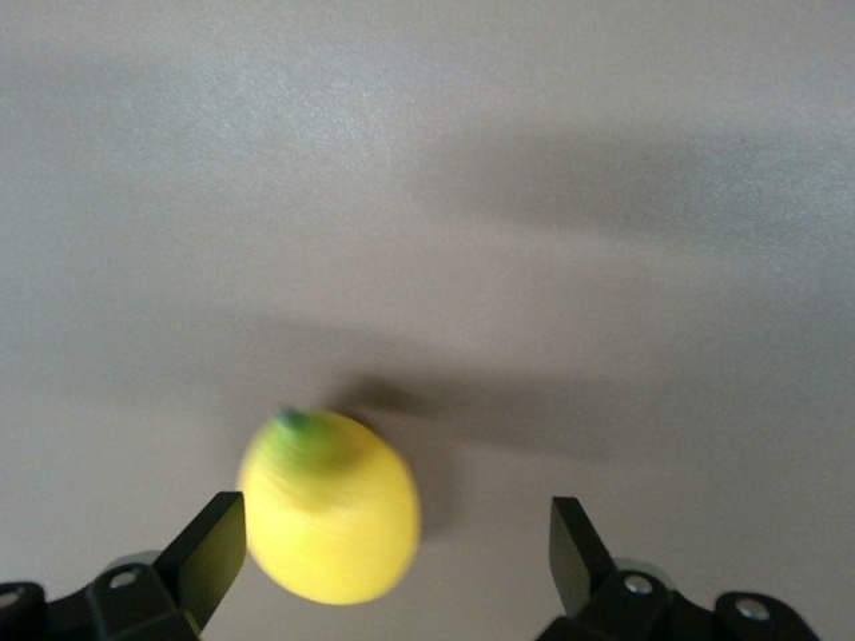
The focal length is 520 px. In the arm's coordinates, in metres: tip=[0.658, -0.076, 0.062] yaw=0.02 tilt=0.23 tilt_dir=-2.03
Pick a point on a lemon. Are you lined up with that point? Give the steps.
Lemon: pixel (330, 497)
Spot straight below the gripper: (407, 490)
Error right in the picture: about -0.022 m
Error up in the picture: about 0.006 m
Picture right, in the arm's axes = (cos(yaw), sin(yaw)) = (cos(0.02), sin(0.02)) = (1.000, 0.020)
Picture up, in the arm's axes = (-sin(yaw), cos(yaw)) = (-0.020, 1.000)
Move = error right * picture right + error up * picture up = -0.022 * (1.000, 0.020) + 0.006 * (-0.020, 1.000) = (-0.022, 0.006) m
Goal = tip + move = (0.658, -0.076) + (-0.022, 0.006) = (0.636, -0.070) m
Distance to move = sqrt((-0.022)^2 + 0.006^2) = 0.023 m
Lined up (within 0.02 m)? 0.023 >= 0.02, so no
